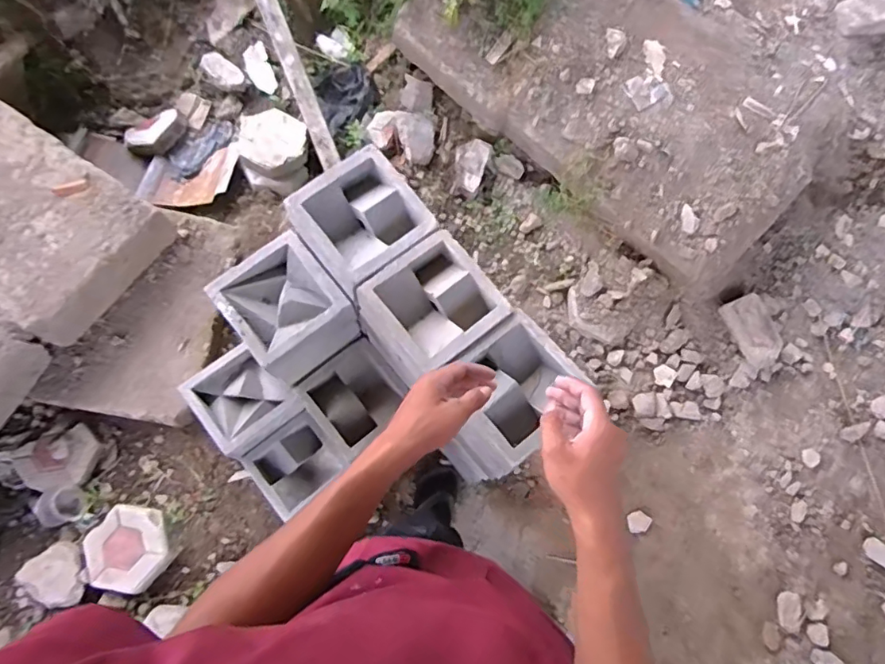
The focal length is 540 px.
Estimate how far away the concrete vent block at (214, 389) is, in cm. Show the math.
Endpoints: (211, 363), (268, 436)
True size ≈ 22.6 cm
Size in the image = √((268 − 211)² + (436 − 363)²) = 93 px
Depth = focal length × true size / size in the image = 540 × 22.6 / 93 = 131.2 cm
